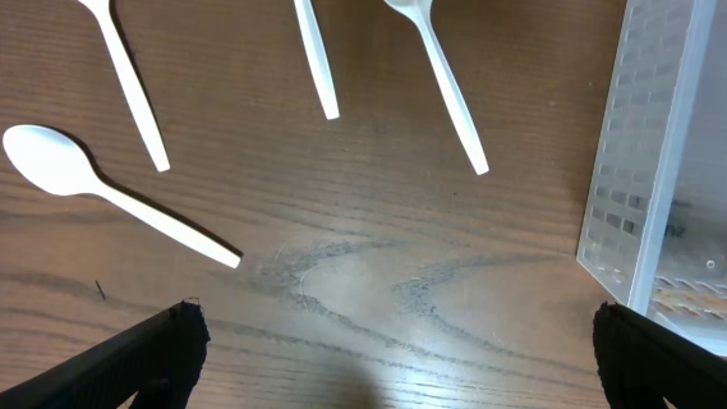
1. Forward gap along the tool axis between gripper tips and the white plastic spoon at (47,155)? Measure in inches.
~6.7 inches
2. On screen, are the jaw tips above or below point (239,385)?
Above
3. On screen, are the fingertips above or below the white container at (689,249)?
Below
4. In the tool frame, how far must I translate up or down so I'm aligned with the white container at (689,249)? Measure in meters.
Down 0.090 meters
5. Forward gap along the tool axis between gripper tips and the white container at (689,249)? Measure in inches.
~6.1 inches
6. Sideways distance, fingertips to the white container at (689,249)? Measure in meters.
Right 0.196 meters
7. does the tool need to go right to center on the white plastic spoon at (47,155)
No
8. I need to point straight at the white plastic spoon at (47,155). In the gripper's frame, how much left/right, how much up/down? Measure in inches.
Left 8.7 inches and down 1.1 inches
